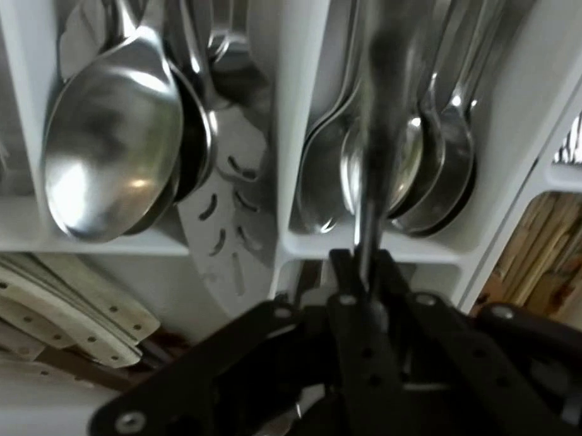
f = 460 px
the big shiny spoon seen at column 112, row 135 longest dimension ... 9.1 cm.
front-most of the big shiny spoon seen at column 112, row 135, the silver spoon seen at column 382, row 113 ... The silver spoon.
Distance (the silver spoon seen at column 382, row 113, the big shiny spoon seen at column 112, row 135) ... 11.8 cm.
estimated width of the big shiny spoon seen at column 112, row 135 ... 5.6 cm.
